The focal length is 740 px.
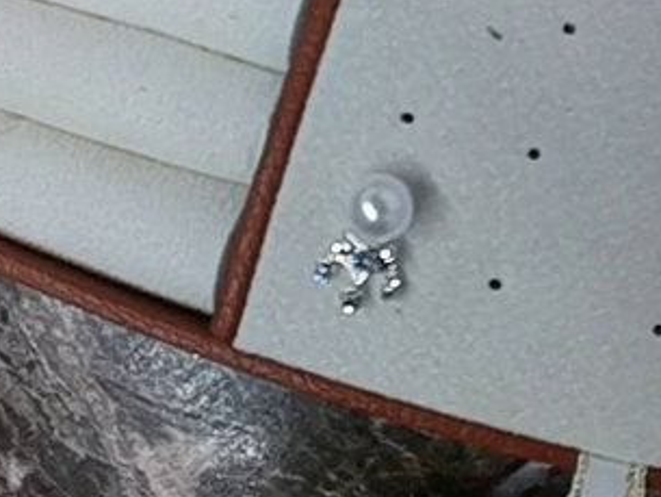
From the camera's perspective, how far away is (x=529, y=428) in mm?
76

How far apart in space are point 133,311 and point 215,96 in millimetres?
26

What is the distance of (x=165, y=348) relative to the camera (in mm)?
108

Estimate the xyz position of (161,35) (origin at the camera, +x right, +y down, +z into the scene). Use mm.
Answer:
(-21, -25, 85)

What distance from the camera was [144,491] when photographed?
110mm

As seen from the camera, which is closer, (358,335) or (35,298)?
(358,335)

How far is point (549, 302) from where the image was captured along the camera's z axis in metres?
0.076

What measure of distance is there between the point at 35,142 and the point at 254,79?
30mm

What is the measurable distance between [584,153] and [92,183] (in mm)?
57

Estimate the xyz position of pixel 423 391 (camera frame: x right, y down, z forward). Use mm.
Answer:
(10, 15, 78)

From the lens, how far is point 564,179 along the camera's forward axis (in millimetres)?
75

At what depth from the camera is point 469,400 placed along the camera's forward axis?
0.077 m

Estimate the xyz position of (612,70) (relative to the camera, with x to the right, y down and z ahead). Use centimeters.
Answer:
(3.0, -1.9, 7.4)

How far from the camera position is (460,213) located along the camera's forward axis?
7.7 cm

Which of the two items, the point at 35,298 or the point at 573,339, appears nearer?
the point at 573,339

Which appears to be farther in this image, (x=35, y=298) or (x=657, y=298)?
(x=35, y=298)

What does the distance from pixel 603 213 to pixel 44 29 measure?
0.070 m

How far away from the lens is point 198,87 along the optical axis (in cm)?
8.3

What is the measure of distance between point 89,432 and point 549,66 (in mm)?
86

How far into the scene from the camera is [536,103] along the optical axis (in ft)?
0.247

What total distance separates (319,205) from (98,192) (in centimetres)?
2.7
